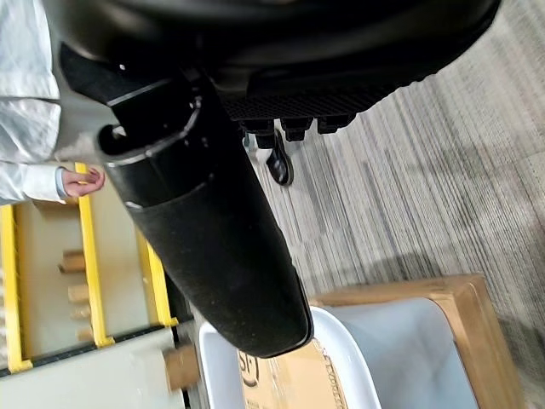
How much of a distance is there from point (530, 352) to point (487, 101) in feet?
1.603

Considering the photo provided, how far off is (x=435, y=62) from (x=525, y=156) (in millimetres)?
608

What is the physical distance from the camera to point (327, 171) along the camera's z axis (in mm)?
836

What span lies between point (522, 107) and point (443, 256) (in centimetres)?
32.3

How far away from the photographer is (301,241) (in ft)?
3.144

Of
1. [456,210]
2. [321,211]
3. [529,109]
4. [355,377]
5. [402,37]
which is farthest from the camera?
[321,211]

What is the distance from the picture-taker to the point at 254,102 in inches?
2.65

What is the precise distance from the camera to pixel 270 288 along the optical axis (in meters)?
0.074

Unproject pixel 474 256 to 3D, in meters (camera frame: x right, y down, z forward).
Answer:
(0.426, 0.090, 0.539)

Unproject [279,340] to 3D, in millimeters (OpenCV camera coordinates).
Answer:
(3, 43, 87)

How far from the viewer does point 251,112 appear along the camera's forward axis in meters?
0.075

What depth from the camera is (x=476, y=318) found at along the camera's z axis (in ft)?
1.525

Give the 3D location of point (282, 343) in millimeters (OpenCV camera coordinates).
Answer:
(4, 45, 88)

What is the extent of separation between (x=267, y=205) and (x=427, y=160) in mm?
649

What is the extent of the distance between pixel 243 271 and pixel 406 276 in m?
0.696

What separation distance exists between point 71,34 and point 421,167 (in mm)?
692

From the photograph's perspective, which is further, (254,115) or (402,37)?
(254,115)

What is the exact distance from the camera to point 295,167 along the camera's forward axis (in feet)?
3.161

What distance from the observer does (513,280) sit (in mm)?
493

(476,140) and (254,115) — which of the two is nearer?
(254,115)

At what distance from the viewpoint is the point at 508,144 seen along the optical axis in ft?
1.600

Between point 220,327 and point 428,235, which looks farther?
point 428,235

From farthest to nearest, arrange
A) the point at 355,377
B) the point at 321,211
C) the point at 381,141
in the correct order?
the point at 321,211 → the point at 381,141 → the point at 355,377
